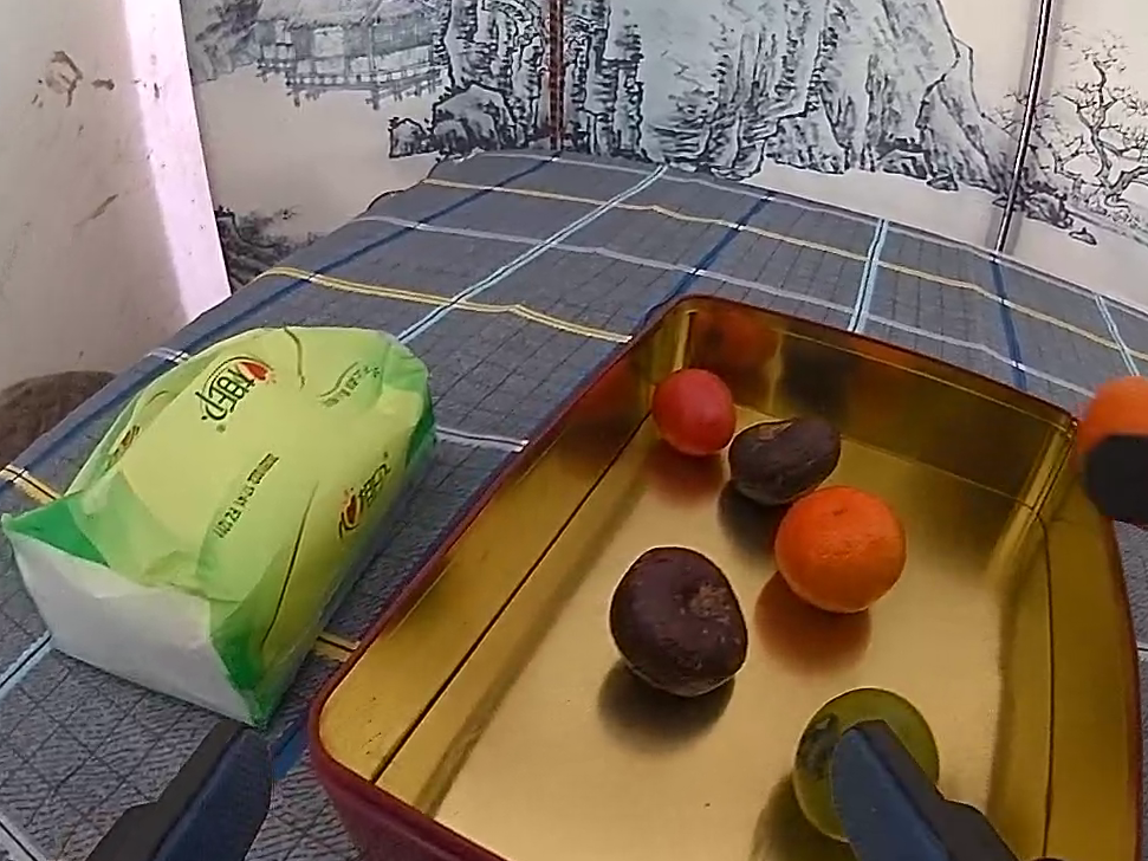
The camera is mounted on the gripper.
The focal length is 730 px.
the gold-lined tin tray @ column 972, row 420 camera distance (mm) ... 257
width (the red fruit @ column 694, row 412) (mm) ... 33
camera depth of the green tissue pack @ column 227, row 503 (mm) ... 178
